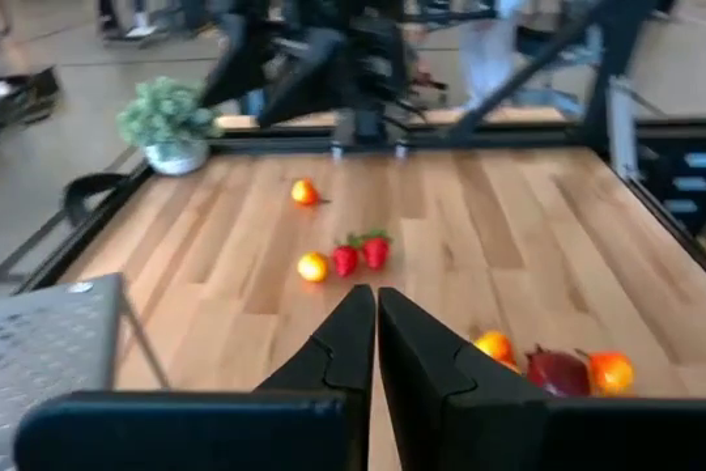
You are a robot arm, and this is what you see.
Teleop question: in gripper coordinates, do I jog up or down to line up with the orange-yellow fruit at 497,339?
down
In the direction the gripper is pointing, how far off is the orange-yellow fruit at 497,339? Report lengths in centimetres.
21.2cm
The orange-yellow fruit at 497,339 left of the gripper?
nope
